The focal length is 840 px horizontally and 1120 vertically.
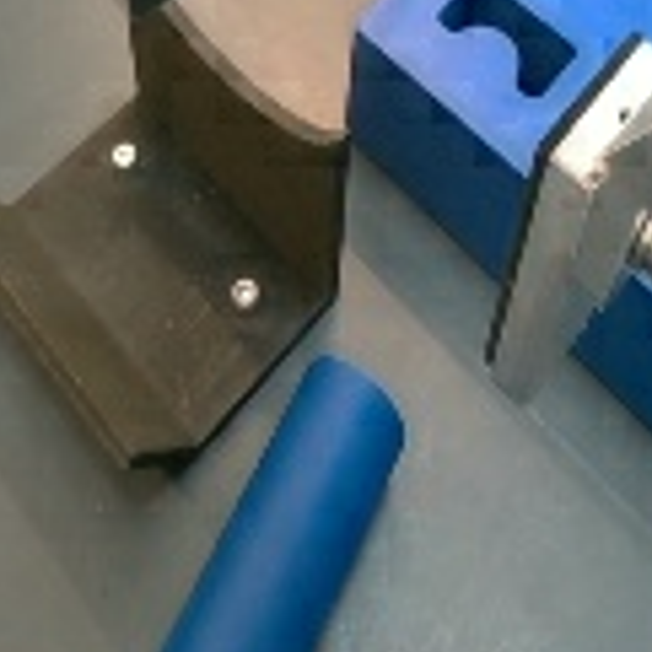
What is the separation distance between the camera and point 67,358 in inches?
11.35

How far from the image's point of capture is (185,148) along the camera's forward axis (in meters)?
0.363

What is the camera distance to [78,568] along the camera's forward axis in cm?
29.3

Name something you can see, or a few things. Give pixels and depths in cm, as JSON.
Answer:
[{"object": "fixture", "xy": [153, 282], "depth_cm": 33.5}]

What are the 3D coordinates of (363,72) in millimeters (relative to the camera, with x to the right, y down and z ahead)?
(15, -79, 350)

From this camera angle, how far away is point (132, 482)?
30.7 centimetres

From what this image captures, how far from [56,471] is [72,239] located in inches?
2.98

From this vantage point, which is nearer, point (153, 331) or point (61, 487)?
point (61, 487)

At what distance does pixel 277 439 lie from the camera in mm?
281

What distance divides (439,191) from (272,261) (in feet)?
0.240

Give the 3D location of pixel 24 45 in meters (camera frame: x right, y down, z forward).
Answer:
(-0.146, -0.102, 0.396)

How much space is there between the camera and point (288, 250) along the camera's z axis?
341 millimetres

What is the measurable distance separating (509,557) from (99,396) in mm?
150

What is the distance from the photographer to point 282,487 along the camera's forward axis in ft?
0.882

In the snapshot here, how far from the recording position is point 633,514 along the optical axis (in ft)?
1.025

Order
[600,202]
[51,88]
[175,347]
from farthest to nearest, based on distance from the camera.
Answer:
[51,88] → [175,347] → [600,202]

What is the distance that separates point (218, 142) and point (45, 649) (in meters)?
0.158

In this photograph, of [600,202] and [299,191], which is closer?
[600,202]
